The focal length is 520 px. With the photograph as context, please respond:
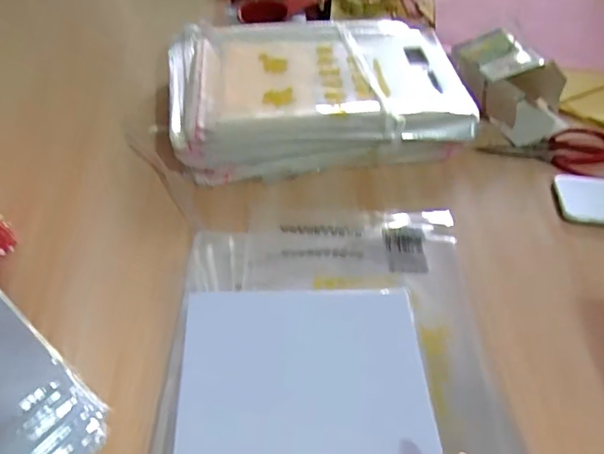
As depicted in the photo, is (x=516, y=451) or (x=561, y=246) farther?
(x=561, y=246)

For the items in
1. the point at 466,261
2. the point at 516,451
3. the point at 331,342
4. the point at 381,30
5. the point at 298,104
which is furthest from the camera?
the point at 381,30

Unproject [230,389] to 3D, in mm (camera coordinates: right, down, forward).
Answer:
(-61, 138, 445)

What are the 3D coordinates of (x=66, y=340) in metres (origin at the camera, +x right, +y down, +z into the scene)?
(-0.214, 0.103, 0.475)

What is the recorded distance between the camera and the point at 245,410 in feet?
1.42

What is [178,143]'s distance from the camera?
594 millimetres

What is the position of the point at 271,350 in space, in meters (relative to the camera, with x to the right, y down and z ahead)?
(-0.028, 0.111, 0.471)

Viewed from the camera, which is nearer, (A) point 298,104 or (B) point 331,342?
(B) point 331,342

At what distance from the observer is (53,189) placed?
58.9 cm

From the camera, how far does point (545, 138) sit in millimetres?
692

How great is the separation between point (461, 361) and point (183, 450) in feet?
0.82

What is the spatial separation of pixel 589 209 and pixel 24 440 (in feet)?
1.96

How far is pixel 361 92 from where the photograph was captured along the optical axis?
0.66m

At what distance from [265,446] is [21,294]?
10.90 inches

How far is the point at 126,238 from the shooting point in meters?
0.56

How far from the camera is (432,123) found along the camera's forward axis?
638 mm

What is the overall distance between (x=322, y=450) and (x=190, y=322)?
0.540 feet

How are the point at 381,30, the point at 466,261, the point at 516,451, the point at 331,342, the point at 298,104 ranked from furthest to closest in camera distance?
the point at 381,30 → the point at 298,104 → the point at 466,261 → the point at 331,342 → the point at 516,451

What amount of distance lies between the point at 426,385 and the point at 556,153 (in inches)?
15.36

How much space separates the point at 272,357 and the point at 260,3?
1.916 feet

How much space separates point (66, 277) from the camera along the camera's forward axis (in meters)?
0.52

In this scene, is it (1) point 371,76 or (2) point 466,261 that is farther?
(1) point 371,76

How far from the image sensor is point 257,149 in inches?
24.09
